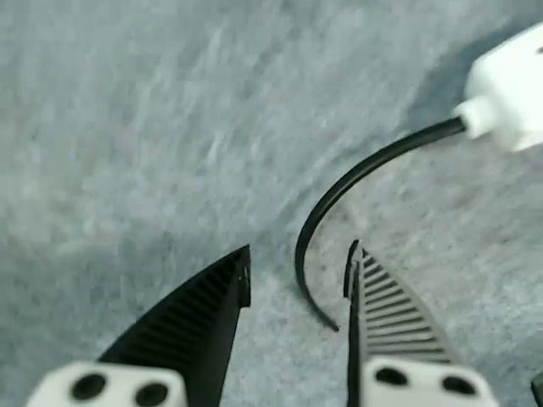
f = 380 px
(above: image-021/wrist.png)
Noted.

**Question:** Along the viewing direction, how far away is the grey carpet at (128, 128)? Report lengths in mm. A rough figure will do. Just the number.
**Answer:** 121

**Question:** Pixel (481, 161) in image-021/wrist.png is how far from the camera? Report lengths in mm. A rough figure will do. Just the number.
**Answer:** 140

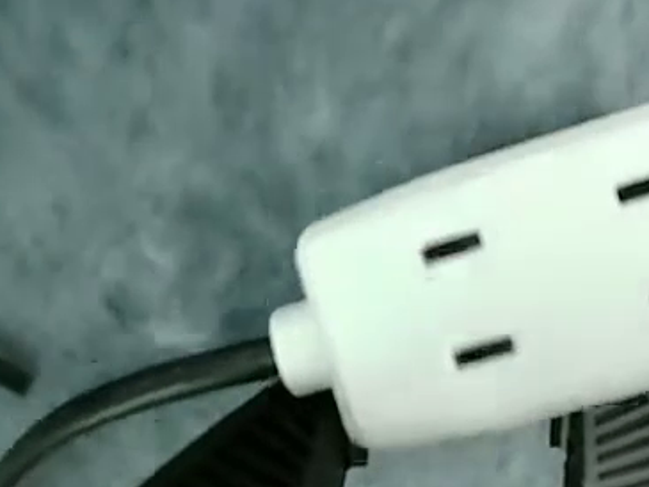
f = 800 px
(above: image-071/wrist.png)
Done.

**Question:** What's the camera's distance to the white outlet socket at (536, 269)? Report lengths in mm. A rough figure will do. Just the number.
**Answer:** 87

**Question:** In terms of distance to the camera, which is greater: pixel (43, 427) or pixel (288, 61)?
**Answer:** pixel (43, 427)

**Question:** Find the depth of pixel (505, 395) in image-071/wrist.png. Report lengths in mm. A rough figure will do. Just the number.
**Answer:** 91

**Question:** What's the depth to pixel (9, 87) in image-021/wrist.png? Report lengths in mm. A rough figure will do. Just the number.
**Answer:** 112

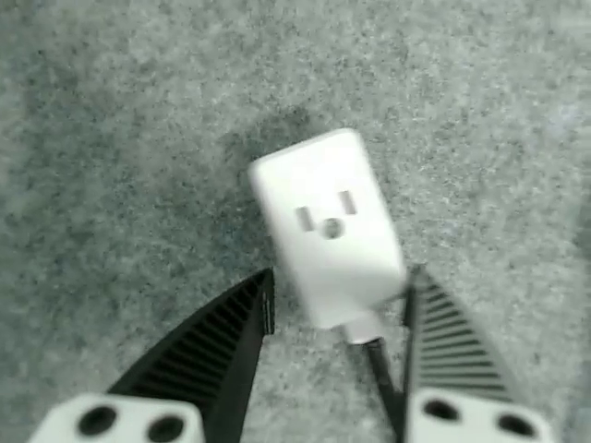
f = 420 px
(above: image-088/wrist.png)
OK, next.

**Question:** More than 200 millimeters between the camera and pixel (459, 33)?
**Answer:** No.

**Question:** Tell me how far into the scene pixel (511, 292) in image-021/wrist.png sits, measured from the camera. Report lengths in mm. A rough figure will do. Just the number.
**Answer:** 174

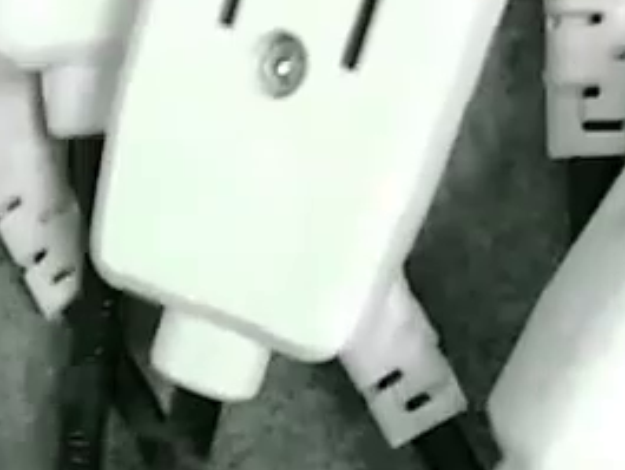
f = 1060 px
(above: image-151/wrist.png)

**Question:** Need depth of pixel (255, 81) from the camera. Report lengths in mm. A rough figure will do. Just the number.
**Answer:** 99

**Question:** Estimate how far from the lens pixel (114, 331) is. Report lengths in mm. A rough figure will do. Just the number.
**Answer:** 130

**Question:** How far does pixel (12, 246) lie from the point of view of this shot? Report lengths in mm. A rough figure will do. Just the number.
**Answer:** 131

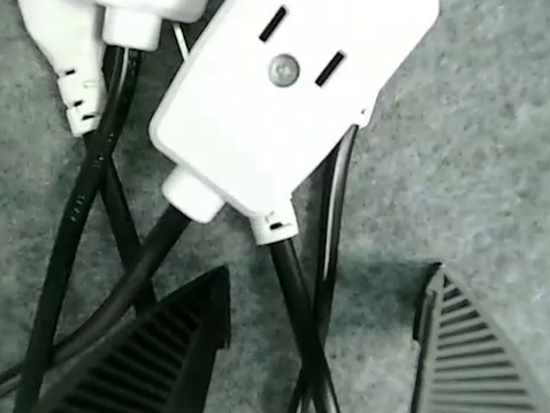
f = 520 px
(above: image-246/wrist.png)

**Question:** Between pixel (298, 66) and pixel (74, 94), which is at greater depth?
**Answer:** pixel (74, 94)

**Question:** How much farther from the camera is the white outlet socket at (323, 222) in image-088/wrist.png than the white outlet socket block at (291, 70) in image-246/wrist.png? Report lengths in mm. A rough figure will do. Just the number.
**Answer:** 29

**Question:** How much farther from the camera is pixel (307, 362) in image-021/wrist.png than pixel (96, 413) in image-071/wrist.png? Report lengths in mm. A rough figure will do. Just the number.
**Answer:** 66

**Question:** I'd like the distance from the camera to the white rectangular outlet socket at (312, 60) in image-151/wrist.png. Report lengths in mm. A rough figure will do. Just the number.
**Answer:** 96

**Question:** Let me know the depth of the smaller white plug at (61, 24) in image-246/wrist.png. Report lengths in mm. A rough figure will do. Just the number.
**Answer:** 98

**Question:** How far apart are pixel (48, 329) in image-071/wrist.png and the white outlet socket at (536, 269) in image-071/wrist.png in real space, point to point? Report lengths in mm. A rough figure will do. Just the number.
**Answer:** 68

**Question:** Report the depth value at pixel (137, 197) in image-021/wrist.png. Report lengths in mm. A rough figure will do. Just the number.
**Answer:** 133

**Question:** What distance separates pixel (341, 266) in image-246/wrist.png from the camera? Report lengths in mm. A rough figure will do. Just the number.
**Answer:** 105

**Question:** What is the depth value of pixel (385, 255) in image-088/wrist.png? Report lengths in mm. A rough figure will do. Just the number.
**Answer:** 110

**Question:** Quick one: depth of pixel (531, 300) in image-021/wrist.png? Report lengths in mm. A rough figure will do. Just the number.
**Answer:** 178

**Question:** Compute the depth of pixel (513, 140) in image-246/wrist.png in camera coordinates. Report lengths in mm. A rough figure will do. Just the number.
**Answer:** 97

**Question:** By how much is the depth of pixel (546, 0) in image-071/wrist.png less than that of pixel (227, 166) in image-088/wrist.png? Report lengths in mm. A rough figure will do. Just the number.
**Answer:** 40

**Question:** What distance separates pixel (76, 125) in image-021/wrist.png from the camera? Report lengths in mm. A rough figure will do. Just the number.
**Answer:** 119

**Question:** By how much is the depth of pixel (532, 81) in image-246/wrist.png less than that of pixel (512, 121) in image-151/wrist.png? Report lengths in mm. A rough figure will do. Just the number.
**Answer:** 22

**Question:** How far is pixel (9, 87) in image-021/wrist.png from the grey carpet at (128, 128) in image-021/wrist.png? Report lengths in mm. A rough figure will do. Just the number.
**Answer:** 34

